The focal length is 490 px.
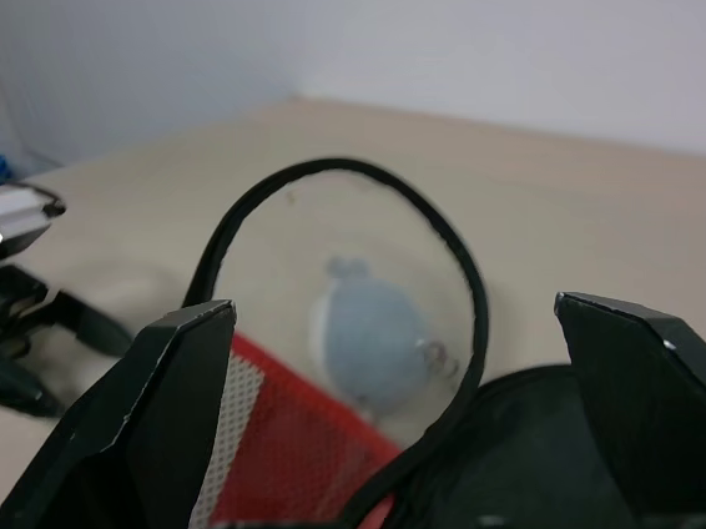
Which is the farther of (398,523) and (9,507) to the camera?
(398,523)

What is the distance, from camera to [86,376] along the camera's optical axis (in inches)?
11.56

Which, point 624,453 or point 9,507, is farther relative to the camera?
point 624,453

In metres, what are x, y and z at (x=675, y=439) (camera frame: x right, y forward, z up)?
(0.045, 0.069, -0.024)

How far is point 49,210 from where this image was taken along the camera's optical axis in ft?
0.91

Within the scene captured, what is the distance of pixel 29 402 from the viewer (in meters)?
0.26

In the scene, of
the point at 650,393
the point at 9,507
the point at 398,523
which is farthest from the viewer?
the point at 398,523

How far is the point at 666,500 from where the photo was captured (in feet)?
0.23

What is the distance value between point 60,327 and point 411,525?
26.2 centimetres

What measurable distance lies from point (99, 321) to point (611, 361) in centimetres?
30.8

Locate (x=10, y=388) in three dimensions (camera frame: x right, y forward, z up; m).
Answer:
(-0.182, 0.254, -0.066)

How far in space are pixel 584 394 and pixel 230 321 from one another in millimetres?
69

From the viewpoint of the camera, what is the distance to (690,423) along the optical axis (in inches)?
2.61

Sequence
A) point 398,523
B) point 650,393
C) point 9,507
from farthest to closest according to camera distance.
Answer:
point 398,523 > point 650,393 > point 9,507

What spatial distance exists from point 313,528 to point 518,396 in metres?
0.22

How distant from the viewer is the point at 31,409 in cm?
25.8

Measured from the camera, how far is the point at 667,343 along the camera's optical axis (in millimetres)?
72

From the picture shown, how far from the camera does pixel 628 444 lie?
0.08 m

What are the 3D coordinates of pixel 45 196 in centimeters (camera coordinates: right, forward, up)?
(-18.0, 27.9, 4.0)

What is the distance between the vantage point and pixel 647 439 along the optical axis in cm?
7.4

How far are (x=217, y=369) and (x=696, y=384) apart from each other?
0.07m

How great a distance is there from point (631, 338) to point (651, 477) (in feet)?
0.07
